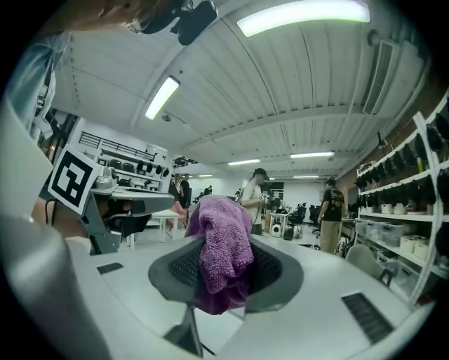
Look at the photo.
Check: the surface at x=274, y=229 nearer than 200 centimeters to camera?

No.

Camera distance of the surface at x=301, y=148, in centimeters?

301.5 centimeters.

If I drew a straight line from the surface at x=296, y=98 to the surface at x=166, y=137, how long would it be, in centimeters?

400.8 centimeters.

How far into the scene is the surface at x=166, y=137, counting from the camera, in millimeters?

3431 millimeters.

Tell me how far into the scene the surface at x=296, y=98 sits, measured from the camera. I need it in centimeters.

146.8 centimeters.

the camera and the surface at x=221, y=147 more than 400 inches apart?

No.

